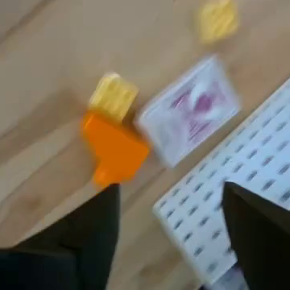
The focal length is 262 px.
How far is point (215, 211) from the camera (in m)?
0.232
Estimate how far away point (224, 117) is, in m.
0.273
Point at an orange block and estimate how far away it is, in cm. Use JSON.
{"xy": [114, 149], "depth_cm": 23.0}
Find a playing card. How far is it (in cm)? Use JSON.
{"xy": [187, 119], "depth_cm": 25.9}
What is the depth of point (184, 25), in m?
0.251
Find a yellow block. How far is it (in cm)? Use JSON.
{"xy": [114, 92], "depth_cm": 22.6}
